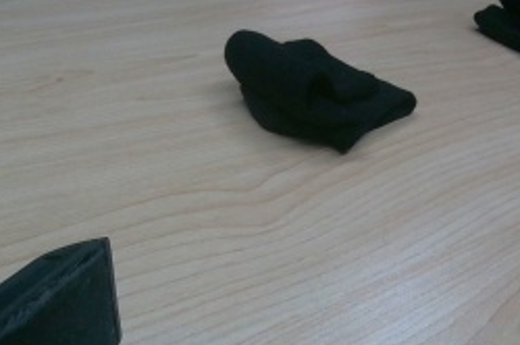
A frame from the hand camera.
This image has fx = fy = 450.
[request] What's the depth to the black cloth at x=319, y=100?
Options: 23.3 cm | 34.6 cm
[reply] 23.3 cm
